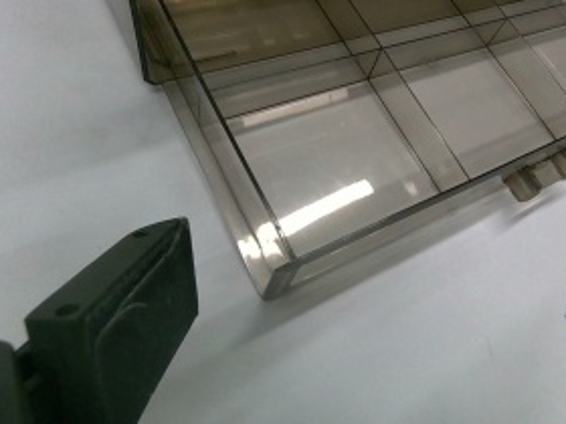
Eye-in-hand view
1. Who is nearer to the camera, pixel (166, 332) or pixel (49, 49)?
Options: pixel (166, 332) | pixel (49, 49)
pixel (166, 332)
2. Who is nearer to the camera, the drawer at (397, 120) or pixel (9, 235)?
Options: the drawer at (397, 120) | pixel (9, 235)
pixel (9, 235)
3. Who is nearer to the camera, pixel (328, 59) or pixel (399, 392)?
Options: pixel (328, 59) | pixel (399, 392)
pixel (399, 392)
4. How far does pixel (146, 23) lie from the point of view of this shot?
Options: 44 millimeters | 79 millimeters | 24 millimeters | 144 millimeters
144 millimeters
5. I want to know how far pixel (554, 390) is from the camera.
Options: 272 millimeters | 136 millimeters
136 millimeters
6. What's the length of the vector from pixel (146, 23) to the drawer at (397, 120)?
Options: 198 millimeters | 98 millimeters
98 millimeters
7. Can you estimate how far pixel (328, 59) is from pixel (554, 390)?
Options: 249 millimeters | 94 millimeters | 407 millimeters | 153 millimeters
153 millimeters
